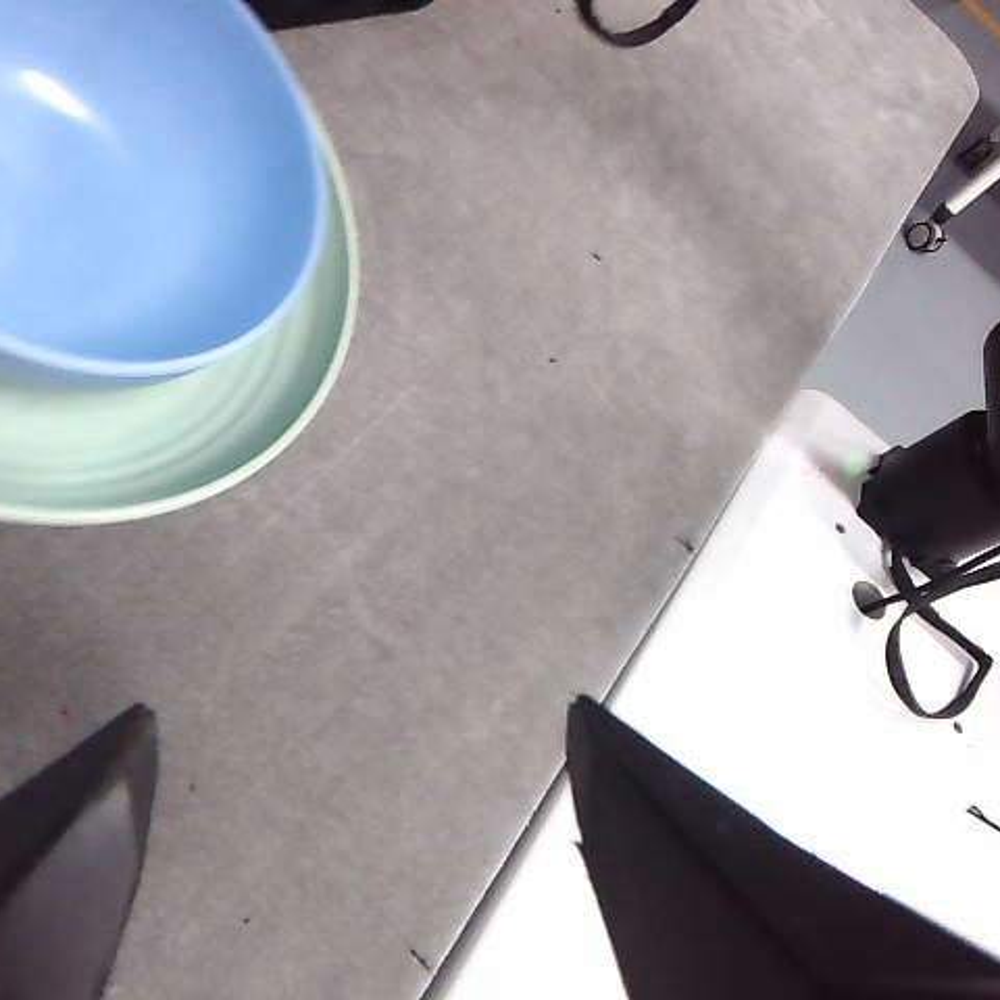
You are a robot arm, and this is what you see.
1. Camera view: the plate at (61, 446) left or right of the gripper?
left
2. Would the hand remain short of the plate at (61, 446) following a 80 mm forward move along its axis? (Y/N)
Y
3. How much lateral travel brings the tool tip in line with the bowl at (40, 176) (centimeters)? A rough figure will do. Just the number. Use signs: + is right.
-11
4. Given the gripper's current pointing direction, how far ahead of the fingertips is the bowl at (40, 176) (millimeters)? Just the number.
234
